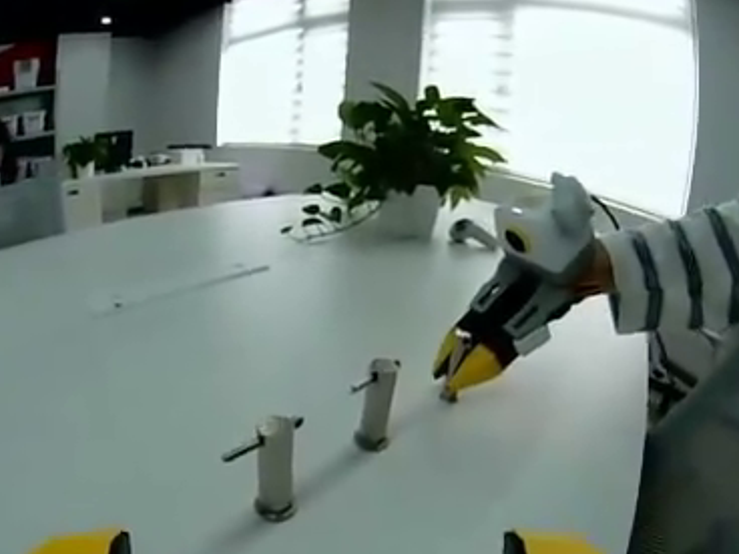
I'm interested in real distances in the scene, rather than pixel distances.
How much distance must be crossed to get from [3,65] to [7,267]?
4.665 metres

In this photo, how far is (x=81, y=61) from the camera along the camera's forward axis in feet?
11.932

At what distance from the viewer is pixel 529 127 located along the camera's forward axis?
231.2 cm

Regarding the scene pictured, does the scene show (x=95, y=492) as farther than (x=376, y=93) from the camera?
No

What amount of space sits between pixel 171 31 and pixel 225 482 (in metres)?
5.428

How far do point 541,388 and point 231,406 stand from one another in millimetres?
297

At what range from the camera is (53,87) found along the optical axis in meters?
3.373

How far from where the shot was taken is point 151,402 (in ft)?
0.986

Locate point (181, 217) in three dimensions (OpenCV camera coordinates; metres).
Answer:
(-0.476, -0.167, 1.023)

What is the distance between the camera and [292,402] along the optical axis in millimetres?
330

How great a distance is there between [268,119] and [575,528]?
383.2 centimetres

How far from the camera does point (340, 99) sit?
3.114 metres

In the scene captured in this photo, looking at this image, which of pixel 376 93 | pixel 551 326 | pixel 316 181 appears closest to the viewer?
pixel 551 326

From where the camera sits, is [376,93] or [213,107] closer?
[376,93]

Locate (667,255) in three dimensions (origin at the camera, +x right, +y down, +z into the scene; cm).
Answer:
(26.7, -3.2, 31.3)

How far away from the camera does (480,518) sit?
23.1cm

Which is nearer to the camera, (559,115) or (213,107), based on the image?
(559,115)

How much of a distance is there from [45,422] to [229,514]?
0.597 feet

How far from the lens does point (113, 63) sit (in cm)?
399.3

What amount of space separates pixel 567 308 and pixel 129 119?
539.2 cm

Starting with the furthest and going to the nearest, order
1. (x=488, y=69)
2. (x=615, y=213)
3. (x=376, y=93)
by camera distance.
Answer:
(x=376, y=93), (x=488, y=69), (x=615, y=213)

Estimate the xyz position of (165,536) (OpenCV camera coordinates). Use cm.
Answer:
(-11.2, 14.3, 18.5)

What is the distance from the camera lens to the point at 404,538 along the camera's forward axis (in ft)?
0.694
